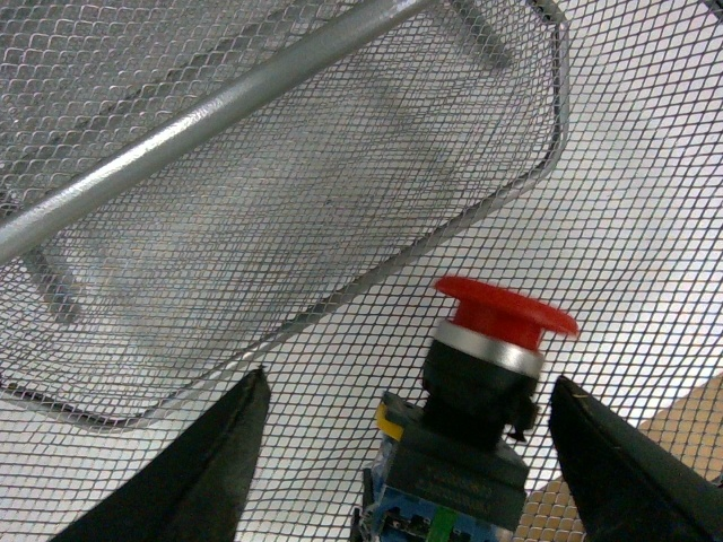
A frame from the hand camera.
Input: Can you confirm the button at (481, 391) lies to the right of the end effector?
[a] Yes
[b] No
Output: a
